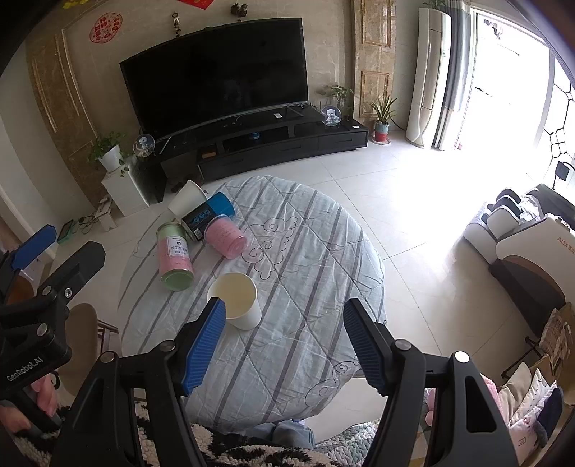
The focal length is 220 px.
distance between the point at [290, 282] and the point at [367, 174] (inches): 64
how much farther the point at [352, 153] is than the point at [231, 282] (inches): 63
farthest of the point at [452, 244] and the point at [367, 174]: point at [367, 174]
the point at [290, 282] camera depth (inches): 16
